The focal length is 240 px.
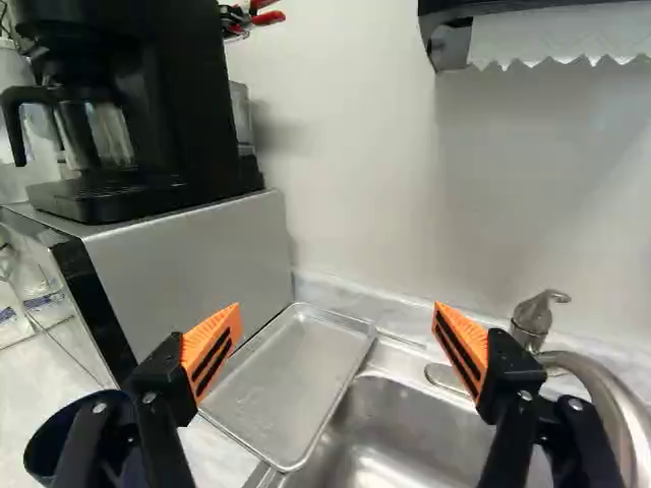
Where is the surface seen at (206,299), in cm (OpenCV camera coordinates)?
(-21.7, 7.4, 41.1)

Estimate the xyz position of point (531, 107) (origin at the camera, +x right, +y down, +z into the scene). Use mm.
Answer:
(294, -223, 358)

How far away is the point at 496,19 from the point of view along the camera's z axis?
0.21 metres

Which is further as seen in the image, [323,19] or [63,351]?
[63,351]

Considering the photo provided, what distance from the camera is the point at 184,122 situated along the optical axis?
35.3cm

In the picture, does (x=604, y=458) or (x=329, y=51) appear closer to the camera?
(x=604, y=458)

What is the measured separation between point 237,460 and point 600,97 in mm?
726

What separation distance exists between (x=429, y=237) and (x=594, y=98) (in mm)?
303

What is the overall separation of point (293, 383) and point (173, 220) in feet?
1.15

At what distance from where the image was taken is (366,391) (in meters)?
0.48

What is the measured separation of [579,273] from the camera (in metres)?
0.41

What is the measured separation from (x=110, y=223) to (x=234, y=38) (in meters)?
0.41

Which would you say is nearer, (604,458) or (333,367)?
(604,458)

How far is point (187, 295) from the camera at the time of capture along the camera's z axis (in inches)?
14.91

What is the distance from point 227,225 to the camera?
420 mm

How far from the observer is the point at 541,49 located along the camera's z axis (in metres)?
0.21

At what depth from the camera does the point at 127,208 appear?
1.016 feet

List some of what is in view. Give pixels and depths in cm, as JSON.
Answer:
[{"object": "towel dispenser", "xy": [548, 36], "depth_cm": 20.0}, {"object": "black coffee maker", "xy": [112, 112], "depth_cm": 38.3}, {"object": "shallow metal tray", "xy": [295, 381], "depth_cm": 46.9}]
